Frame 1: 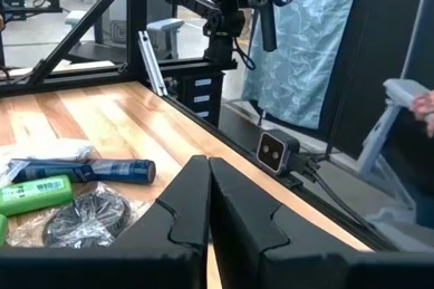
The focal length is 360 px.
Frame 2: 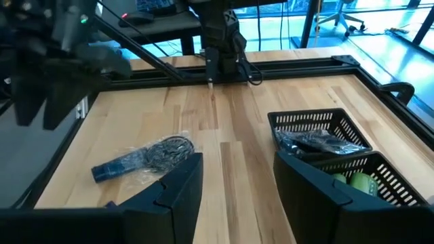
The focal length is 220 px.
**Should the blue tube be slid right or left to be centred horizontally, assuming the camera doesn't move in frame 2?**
right

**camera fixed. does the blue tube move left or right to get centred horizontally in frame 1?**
right

